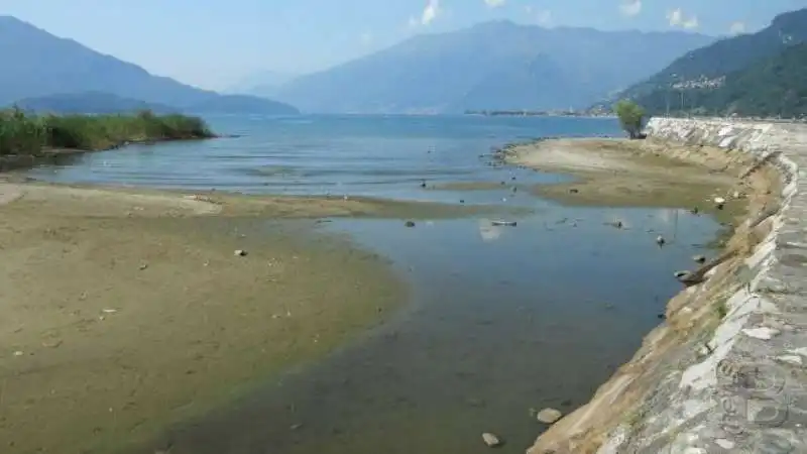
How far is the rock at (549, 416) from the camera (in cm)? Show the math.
Edges: (536, 415), (562, 415)
True size ≈ 30.5 cm
Apparent size = 562 − 536 = 26 px
Focal length ≈ 720 px
Depth = focal length × true size / apparent size = 720 × 30.5 / 26 = 844.6 cm
